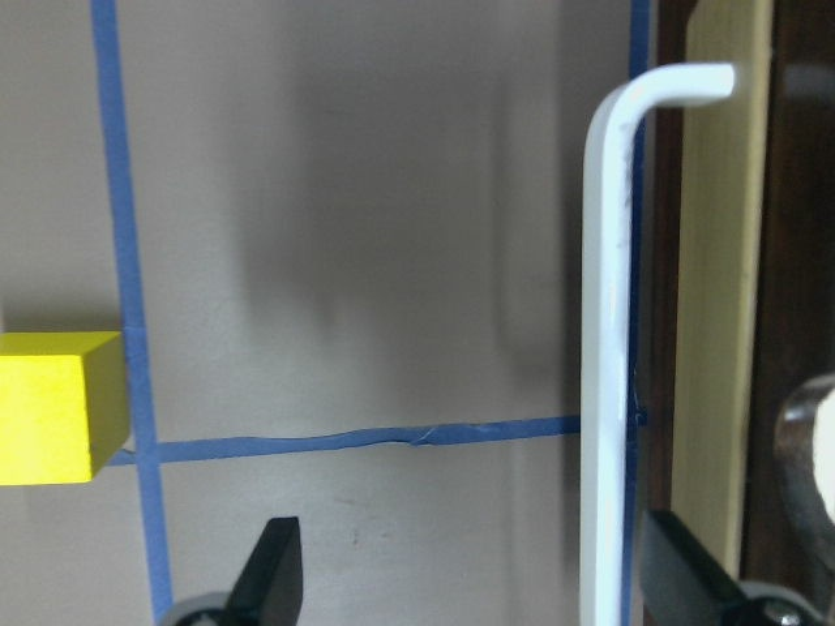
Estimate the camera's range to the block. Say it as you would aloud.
twenty-three centimetres

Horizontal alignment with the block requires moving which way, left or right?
left

